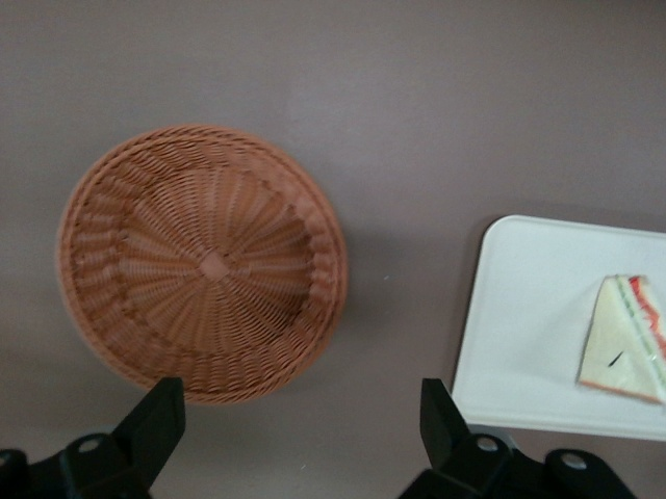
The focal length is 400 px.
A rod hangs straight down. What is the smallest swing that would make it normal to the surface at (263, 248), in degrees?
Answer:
2
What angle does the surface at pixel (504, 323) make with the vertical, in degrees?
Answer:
89
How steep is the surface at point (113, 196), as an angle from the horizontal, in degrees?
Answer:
55
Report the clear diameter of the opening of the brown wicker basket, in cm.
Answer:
27.3
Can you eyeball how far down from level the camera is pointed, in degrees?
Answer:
79
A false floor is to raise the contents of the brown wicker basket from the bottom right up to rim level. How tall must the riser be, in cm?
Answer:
4.7
